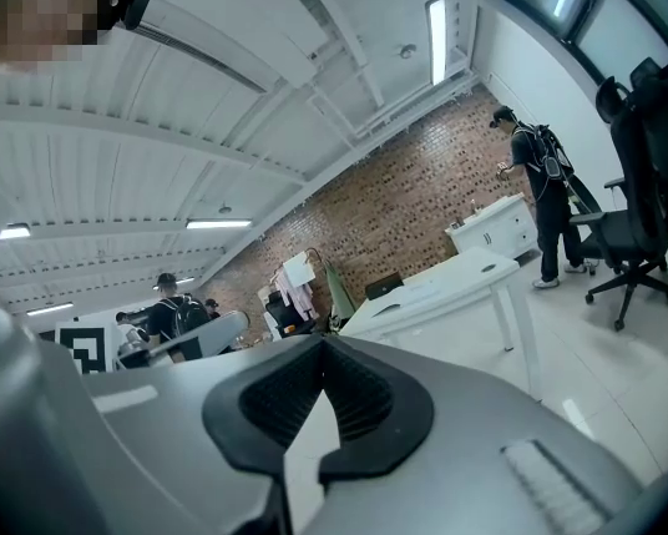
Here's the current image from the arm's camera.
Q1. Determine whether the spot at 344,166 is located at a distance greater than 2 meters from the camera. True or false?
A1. true

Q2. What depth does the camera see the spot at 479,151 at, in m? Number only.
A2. 1.978

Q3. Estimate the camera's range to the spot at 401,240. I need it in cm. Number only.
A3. 274.4

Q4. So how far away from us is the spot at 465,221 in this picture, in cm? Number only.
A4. 225.7

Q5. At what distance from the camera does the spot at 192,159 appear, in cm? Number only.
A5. 164.7

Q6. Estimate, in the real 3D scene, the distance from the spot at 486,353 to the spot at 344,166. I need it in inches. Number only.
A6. 121.1

